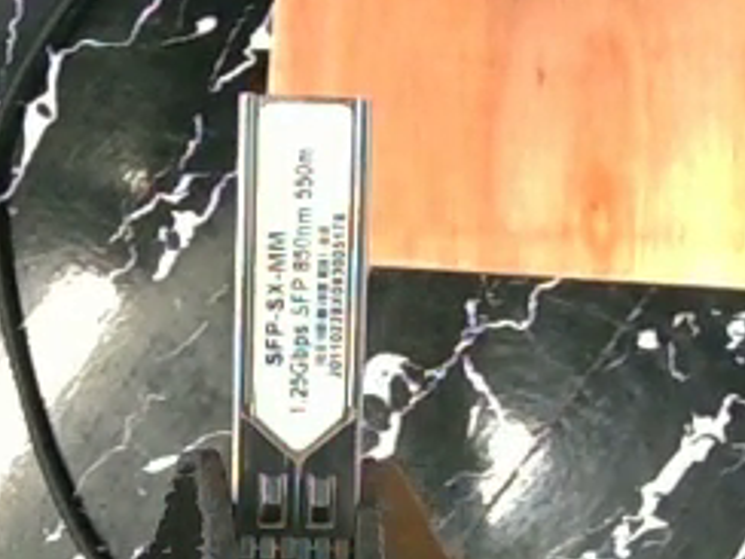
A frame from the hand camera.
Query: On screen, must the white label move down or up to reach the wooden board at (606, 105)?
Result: Up
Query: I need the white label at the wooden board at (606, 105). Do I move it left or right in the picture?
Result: Right
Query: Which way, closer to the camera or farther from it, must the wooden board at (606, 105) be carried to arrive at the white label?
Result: Closer
